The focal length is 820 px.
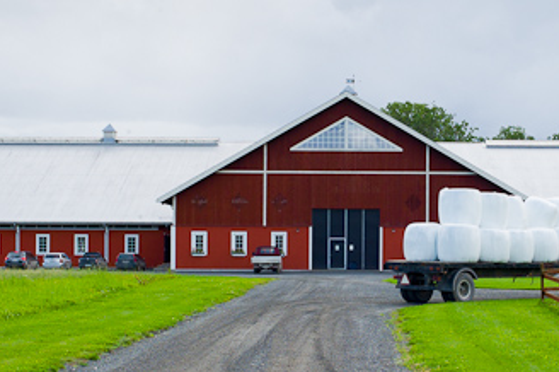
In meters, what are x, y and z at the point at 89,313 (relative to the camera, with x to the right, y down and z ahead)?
(-5.31, 3.65, 24.08)

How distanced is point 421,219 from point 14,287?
2375 centimetres

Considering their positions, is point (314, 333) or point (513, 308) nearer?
point (314, 333)

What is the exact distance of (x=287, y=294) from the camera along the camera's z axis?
30.1m

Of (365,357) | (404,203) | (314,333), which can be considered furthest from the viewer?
(404,203)

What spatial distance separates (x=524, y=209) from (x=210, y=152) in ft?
128

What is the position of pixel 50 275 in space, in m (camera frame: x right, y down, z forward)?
(-10.12, 4.09, 38.37)

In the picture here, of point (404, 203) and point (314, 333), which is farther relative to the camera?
point (404, 203)

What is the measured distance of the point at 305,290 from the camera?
103ft

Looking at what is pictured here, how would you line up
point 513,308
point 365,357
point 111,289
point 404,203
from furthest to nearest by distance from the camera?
1. point 404,203
2. point 111,289
3. point 513,308
4. point 365,357

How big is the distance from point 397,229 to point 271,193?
7620mm

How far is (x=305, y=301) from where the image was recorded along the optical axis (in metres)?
27.2

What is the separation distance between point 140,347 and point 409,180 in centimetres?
3180

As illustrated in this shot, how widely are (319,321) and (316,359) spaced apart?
239 inches

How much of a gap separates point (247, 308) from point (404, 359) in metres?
10.8

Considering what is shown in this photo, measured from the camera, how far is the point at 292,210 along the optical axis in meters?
48.2

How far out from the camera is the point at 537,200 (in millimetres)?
28949

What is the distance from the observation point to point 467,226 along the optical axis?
86.3 feet

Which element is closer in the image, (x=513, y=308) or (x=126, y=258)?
(x=513, y=308)

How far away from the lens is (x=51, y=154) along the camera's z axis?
6392 centimetres

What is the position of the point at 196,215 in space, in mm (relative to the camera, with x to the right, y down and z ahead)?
(-4659, 1798, 48801)

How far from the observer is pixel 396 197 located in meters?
47.5

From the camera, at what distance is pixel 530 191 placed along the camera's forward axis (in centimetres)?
5325
